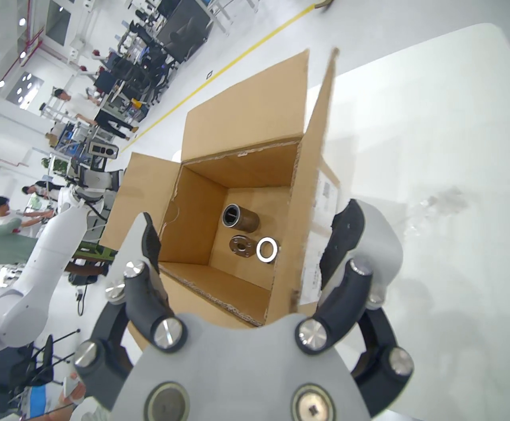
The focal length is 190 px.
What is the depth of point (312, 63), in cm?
140.3
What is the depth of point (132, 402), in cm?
4.3
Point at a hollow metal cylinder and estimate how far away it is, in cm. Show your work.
Location: (238, 218)
Endpoints: (222, 212), (258, 224)
Size in the image = √((258 − 222)² + (224 − 212)²) = 38 px
Actual size ≈ 8.5 cm
Distance = focal length × actual size ÷ size in the image = 190 × 8.5 ÷ 38 = 42.5 cm
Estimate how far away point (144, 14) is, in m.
3.172
